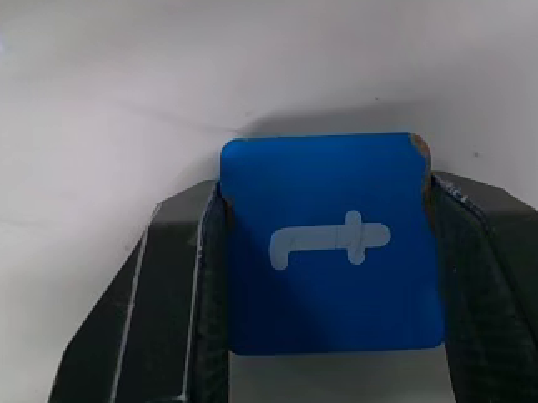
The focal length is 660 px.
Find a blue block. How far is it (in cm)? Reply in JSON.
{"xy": [332, 265], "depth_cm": 9.2}
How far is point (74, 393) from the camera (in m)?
0.06
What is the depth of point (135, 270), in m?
0.07
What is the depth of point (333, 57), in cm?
11.7
